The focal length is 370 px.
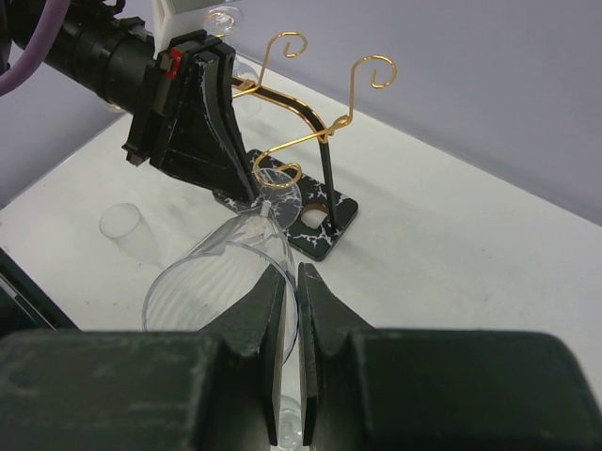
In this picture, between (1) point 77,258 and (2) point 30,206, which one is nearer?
(1) point 77,258

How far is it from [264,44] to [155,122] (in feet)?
2.386

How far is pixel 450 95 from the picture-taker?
0.687m

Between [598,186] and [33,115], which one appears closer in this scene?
[598,186]

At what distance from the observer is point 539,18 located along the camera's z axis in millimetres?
510

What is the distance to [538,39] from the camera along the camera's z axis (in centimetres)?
53.0

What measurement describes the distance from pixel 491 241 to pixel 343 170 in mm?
306

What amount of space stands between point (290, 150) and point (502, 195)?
430mm

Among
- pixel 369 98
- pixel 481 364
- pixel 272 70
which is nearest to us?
pixel 481 364

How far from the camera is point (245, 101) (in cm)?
87.5

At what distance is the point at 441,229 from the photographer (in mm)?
676

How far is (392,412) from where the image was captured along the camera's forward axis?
0.102 feet

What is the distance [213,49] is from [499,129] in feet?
1.959

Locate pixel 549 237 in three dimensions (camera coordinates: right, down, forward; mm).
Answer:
(448, 23, 656)

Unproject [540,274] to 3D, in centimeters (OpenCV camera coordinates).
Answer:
(40.9, 8.6, 62.1)

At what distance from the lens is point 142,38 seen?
25.6 cm

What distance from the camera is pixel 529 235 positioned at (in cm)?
65.9
